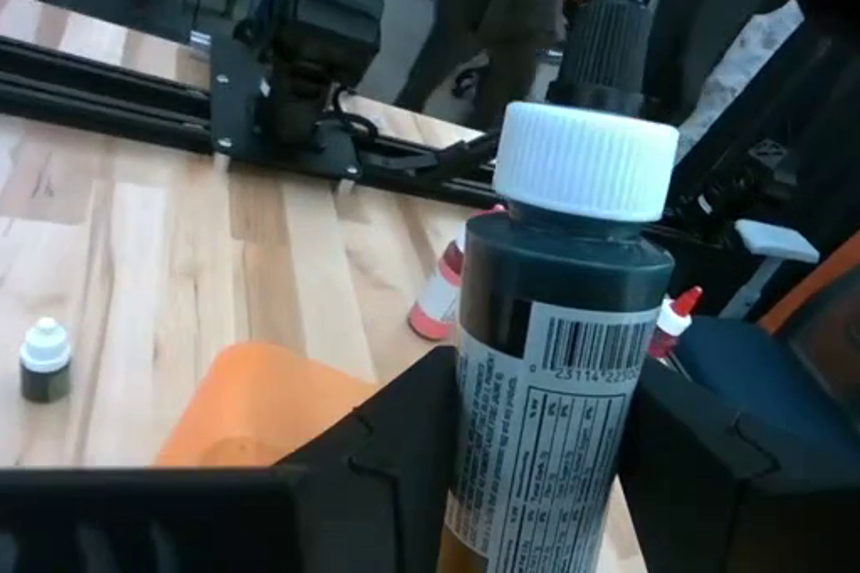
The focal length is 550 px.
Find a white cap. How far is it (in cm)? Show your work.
Position in the image: (585, 160)
Edges: (500, 149), (669, 177)
Apparent span = sqrt((669 - 500)^2 + (177 - 149)^2) = 171 px
Physical span: about 2.6 cm
Depth = focal length * physical span / apparent span = 550 * 2.6 / 171 = 8.4 cm
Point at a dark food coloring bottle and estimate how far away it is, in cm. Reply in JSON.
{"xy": [566, 276], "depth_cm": 7.8}
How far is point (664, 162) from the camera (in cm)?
8.1
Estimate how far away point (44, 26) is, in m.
0.476
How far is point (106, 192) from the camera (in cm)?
37.8
